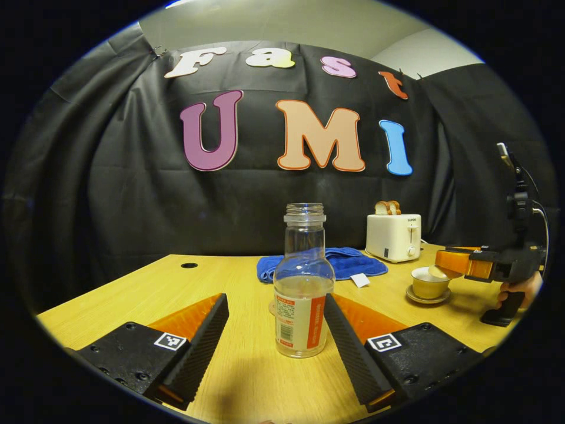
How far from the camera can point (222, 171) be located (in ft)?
1.918

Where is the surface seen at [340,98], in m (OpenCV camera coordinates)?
(0.244, -0.537, 0.627)

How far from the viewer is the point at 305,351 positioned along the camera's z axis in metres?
0.141

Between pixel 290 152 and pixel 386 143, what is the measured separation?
41.1cm

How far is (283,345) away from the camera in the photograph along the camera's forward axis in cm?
14.9

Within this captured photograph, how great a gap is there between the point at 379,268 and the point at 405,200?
39.8 cm

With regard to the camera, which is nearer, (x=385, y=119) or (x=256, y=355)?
(x=256, y=355)

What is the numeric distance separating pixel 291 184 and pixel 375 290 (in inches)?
17.08

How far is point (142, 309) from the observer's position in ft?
0.683

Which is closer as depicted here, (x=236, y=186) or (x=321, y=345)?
(x=321, y=345)

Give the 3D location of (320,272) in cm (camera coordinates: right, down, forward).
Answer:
(3.2, 5.7, 14.8)

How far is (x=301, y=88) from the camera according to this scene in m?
0.609

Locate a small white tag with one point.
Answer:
(360, 280)

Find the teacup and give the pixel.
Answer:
(428,285)

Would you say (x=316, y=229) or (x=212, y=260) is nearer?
(x=316, y=229)

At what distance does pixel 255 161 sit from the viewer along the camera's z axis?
58.7 cm

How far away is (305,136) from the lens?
60.5 cm

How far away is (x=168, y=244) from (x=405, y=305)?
2.261ft

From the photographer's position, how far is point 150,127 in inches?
21.22

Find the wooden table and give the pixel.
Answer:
[231, 377]
